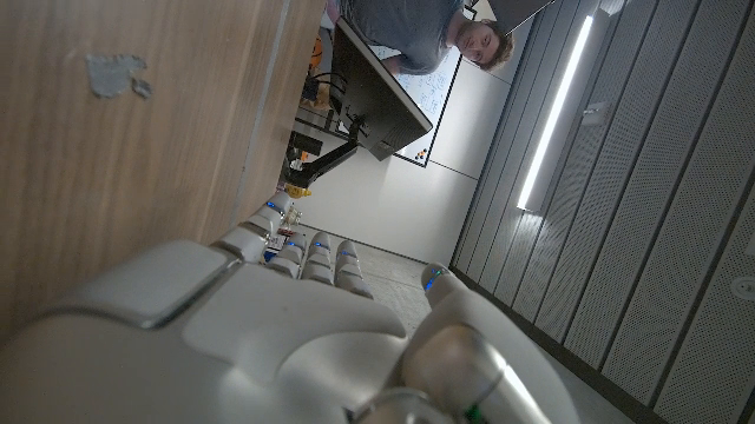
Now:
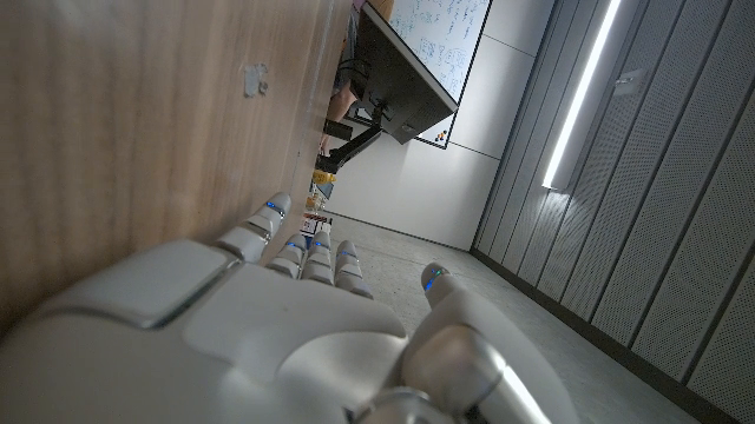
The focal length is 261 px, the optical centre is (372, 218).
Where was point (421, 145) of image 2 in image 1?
[402, 162]
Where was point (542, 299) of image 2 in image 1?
[516, 319]
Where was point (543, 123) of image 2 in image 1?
[518, 146]
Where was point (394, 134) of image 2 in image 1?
[372, 151]
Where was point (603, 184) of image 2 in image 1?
[573, 207]
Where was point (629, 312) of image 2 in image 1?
[599, 335]
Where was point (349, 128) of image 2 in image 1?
[318, 142]
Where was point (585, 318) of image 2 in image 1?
[558, 339]
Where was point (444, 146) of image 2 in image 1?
[424, 164]
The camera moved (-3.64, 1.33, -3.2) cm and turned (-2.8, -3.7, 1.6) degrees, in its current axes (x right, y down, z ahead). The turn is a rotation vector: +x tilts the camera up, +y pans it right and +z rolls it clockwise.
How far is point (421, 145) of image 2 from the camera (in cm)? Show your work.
Match in image 1: (402, 162)
Lens distortion: small
Without the rotation = (402, 162) rotated by (2.8, 3.7, -1.6) degrees = (418, 147)
Disparity in x = 418 - 421 = -3 px, too small to triangulate
Estimated depth ≈ 239.9 cm
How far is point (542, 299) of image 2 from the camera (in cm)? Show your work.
Match in image 1: (516, 319)
Lens distortion: small, but non-square pixels can throw off triangulation
Estimated depth ≈ 175.3 cm
